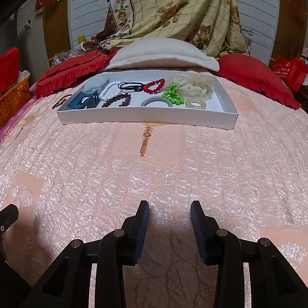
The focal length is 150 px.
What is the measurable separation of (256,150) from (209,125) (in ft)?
0.29

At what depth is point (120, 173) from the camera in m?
0.17

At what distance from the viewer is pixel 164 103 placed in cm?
27.7

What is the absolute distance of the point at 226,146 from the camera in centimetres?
19.8

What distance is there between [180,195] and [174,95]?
0.709 ft

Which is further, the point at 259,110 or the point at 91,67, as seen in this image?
the point at 91,67

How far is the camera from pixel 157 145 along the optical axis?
0.20m

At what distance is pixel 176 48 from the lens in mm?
408

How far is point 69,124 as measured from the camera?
0.854 ft

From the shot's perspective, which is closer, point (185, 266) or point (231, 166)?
point (185, 266)

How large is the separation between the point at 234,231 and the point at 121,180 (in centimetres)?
13.8

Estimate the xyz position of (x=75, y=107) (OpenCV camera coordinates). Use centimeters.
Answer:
(-15.9, -9.6, 25.4)

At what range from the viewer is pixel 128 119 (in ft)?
0.79

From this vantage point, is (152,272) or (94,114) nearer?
(152,272)

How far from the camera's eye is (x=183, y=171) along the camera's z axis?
6.75 inches

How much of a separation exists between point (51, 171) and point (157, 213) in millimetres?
169

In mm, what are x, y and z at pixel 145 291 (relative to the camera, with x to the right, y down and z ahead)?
(-11, 118, 85)
